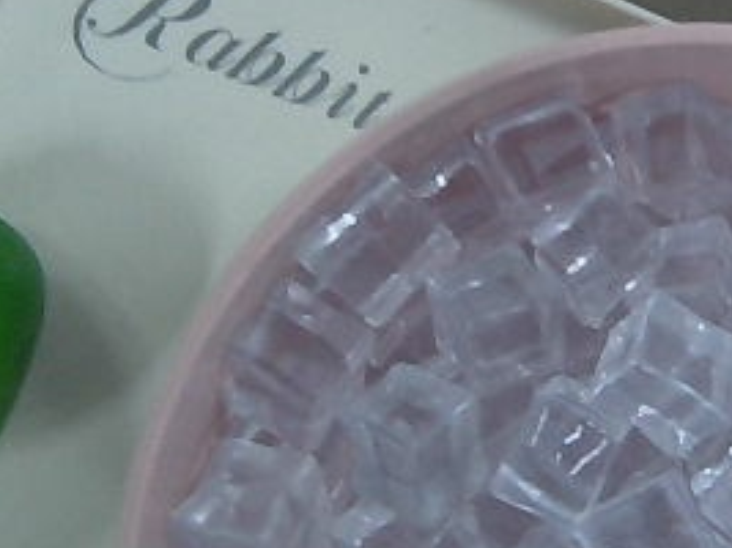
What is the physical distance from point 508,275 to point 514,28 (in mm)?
79

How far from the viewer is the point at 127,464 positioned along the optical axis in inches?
12.65

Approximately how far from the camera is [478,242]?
0.26 meters

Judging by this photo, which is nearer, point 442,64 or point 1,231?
point 1,231

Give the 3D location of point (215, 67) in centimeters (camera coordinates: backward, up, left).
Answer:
(-30.8, 4.9, 3.5)

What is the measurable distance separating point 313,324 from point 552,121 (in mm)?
61

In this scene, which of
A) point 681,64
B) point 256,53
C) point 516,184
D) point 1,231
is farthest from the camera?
point 256,53

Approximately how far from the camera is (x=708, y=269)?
26.1cm

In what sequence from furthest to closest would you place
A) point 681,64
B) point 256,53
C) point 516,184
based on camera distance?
point 256,53 → point 516,184 → point 681,64

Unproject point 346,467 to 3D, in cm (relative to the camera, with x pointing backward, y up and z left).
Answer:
(-26.1, -3.8, 0.3)

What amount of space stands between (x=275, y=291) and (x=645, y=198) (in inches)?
3.01

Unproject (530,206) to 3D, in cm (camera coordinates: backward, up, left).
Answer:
(-25.5, 1.3, -3.3)

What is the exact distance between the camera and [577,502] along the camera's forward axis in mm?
263

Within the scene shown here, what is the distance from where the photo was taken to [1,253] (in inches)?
11.08

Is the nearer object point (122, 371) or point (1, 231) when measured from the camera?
point (1, 231)

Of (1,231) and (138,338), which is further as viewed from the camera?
(138,338)

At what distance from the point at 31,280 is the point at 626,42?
0.465ft

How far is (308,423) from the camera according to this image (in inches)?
10.08

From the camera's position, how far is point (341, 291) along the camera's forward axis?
0.820 feet

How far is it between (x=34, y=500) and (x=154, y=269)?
2.40 inches

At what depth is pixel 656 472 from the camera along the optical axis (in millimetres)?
261

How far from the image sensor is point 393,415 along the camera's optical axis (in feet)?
0.85

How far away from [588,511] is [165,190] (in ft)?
0.41
